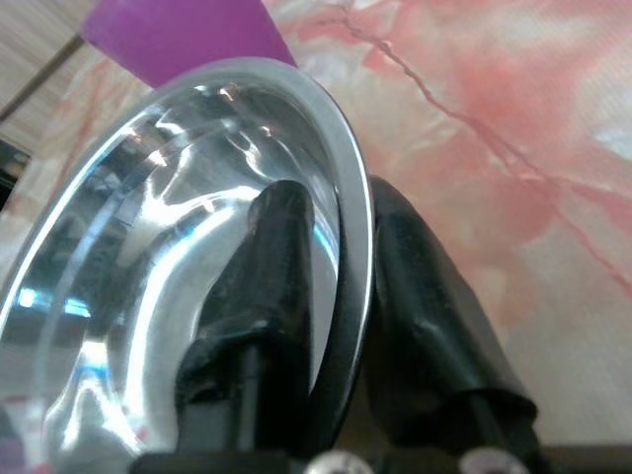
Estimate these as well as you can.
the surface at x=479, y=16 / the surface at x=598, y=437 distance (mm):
145
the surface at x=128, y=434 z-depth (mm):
143
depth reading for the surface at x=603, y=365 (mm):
82
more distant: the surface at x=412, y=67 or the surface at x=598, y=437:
surface at x=412, y=67
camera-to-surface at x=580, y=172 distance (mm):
104
